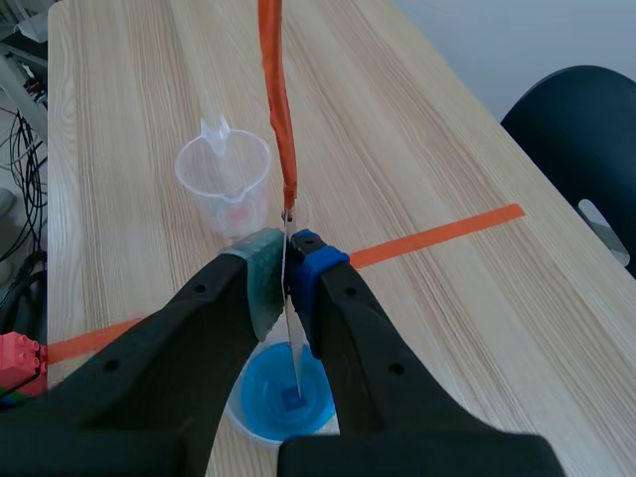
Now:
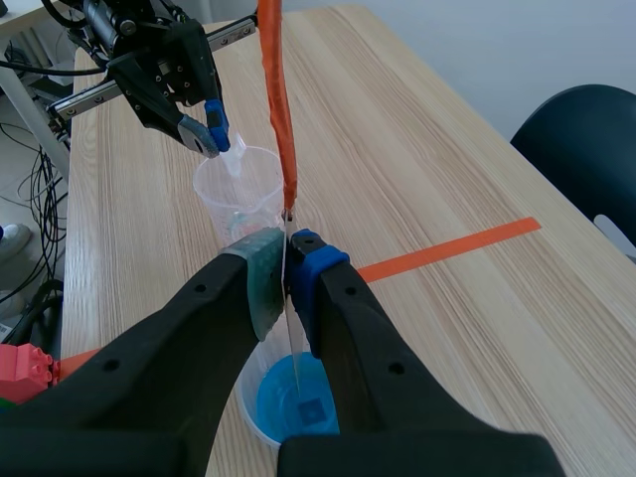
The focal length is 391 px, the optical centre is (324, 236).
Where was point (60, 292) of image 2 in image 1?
[45, 269]
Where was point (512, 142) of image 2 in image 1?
[503, 123]
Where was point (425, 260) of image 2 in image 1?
[409, 248]
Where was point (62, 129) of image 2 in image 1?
[40, 89]
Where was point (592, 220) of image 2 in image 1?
[576, 205]
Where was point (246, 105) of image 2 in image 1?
[232, 77]
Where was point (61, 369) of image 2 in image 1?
[48, 354]
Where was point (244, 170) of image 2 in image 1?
[229, 153]
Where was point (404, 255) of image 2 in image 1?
[389, 242]
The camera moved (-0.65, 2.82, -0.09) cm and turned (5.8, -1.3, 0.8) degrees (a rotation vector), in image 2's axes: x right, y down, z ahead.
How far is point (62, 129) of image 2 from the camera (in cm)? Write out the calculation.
In image 1: (40, 89)
Lens distortion: small
With the camera's turn undone = (40, 89) rotated by (-5.8, 1.3, -0.8) degrees = (60, 138)
Parallax in y = 138 - 129 = 9 px, too small to triangulate
Estimated depth: about 117.6 cm
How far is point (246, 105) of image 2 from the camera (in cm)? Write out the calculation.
In image 1: (232, 77)
Lens distortion: small
With the camera's turn undone = (232, 77) rotated by (-5.8, 1.3, -0.8) degrees = (242, 123)
Parallax in y = 123 - 105 = 18 px
Pixels from centre = 123 - 236 = -113 px
Depth = (focal length * move down - pixels from centre * move ahead) / parallax = (391 * 2.82 - (-113) * (-0.09)) / 18 = (1102.62 - 10.17) / 18 = 1092.45 / 18 = 60.7 cm
